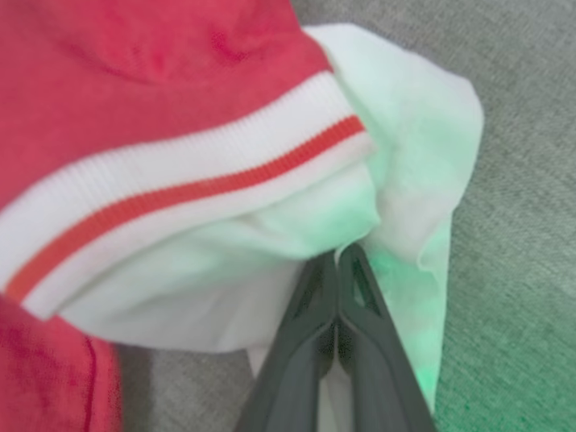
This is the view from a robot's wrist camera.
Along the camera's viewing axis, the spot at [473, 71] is 9.6 cm out.
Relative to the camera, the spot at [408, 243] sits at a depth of 8.4 cm.
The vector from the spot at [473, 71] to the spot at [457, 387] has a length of 7.8 cm.
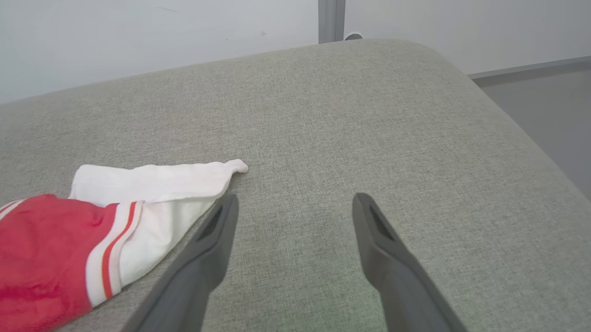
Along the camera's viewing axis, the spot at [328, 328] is 16.1 cm out.
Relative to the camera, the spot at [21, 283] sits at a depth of 14.6 cm.
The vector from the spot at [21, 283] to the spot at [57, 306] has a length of 2.2 cm.
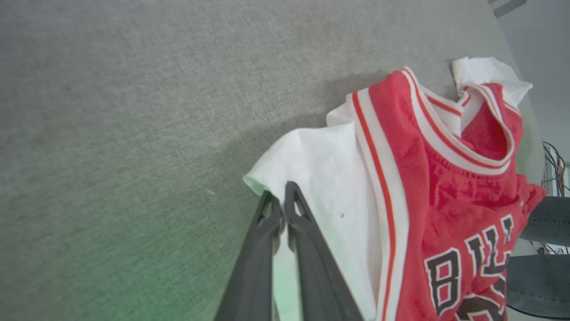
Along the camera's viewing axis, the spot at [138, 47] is 12.5 cm out.
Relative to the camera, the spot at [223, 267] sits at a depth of 12.3 cm.
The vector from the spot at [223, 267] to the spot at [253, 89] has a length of 11.0 cm.
